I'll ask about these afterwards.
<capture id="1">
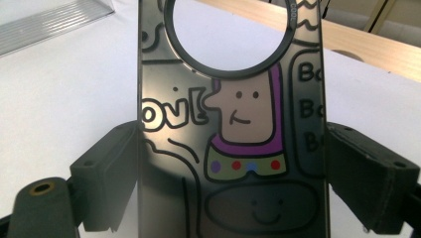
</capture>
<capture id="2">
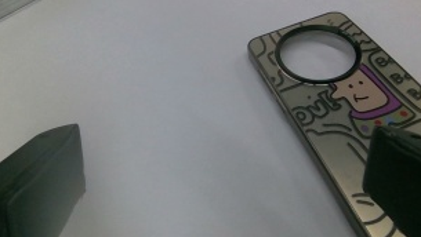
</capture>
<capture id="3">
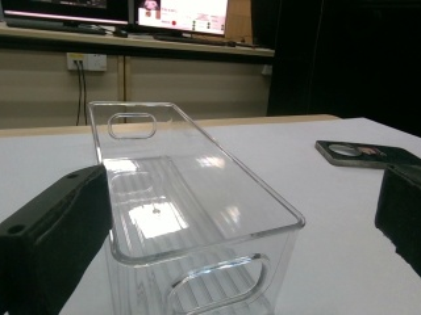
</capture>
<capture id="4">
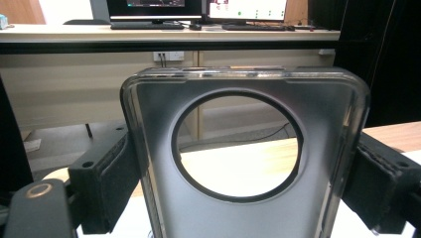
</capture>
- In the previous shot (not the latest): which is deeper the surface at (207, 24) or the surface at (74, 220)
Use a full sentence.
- Between the surface at (207, 24) and the surface at (74, 220), the object deeper in the scene is the surface at (207, 24).
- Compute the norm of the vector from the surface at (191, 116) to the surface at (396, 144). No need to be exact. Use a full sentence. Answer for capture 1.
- From the surface at (191, 116) to the surface at (396, 144) it is 0.17 m.
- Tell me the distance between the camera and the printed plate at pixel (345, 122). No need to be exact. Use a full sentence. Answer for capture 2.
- The printed plate at pixel (345, 122) appears at a camera distance of 0.18 m.
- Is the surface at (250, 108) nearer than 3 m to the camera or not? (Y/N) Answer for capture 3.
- Y
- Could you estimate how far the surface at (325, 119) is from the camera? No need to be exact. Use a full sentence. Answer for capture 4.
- The camera is separated from the surface at (325, 119) by 0.07 m.
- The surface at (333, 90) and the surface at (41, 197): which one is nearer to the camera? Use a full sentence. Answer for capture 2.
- When the surface at (333, 90) and the surface at (41, 197) are compared by distance to the camera, the closer is the surface at (41, 197).
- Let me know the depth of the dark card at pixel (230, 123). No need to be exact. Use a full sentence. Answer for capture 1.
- Along the camera's viewing axis, the dark card at pixel (230, 123) is 0.08 m out.
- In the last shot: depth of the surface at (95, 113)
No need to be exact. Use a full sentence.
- The picture puts the surface at (95, 113) at a depth of 1.24 m.
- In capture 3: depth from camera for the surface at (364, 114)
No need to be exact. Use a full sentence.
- The surface at (364, 114) lies at roughly 1.50 m from the camera.
